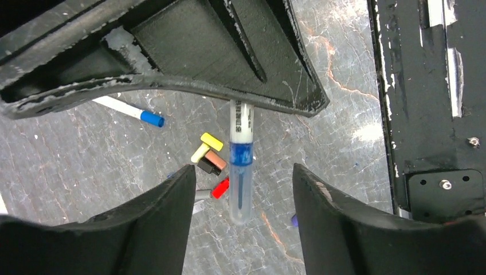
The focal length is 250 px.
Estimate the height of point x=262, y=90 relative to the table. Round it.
20 cm
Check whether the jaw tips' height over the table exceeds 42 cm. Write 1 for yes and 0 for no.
0
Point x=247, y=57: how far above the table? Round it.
21 cm
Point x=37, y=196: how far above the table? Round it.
0 cm
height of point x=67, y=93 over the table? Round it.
26 cm
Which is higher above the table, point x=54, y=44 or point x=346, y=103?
Point x=54, y=44
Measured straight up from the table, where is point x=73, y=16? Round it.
26 cm
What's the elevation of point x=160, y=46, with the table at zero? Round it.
23 cm
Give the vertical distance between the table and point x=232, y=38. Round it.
21 cm
